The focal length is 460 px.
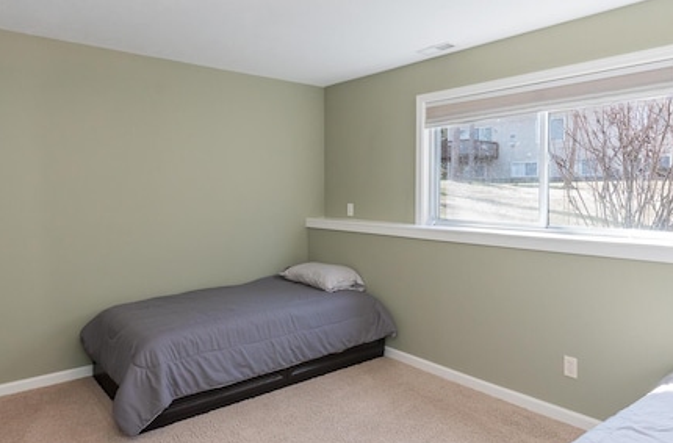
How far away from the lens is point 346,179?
4368mm

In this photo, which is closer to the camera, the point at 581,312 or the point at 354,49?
the point at 581,312

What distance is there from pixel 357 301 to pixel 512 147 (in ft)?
5.22

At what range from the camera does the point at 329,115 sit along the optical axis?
14.8ft

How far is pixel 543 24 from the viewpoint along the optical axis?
9.51ft

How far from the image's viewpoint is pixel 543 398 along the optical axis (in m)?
2.97

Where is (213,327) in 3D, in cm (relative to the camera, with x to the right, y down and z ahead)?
(-77, 66, 284)

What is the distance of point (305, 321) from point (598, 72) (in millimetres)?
2376

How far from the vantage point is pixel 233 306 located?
3220mm

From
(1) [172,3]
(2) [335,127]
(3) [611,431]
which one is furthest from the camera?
(2) [335,127]

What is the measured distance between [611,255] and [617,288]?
0.59 ft

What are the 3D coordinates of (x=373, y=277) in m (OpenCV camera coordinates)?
(0.29, 0.47, 3.95)

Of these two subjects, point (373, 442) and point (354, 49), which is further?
point (354, 49)

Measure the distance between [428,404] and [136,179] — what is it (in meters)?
2.58

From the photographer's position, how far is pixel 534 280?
298 cm

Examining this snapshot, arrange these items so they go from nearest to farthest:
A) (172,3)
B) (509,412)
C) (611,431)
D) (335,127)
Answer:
(611,431) → (172,3) → (509,412) → (335,127)

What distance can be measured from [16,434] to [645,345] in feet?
11.2

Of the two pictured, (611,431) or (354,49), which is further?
(354,49)

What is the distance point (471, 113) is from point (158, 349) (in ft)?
8.57

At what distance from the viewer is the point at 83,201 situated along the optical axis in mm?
3141

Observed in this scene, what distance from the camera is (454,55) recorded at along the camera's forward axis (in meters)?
3.43

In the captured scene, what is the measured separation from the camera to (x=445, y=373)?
3477 millimetres

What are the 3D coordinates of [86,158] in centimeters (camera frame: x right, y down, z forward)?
(-179, -45, 314)
